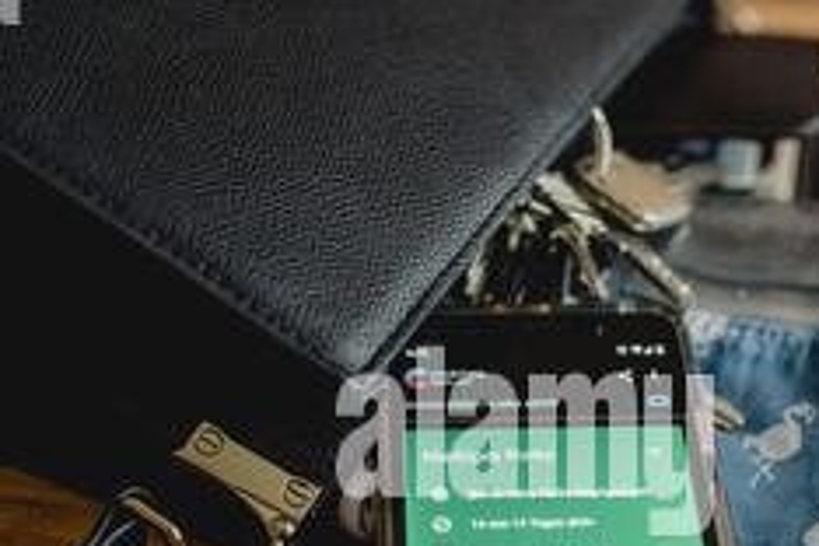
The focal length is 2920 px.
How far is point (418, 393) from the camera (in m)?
0.613
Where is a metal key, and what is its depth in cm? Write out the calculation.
Location: (614, 236)
Opposite edges: (540, 180), (691, 302)
Size in pixels = sqrt((691 - 540)^2 + (302 - 180)^2) = 194 px
Physical size: about 4.4 cm
Depth = focal length * physical size / size in pixels = 2920 * 4.4 / 194 = 66.2 cm
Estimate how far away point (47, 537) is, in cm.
63.4
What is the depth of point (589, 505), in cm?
60.3
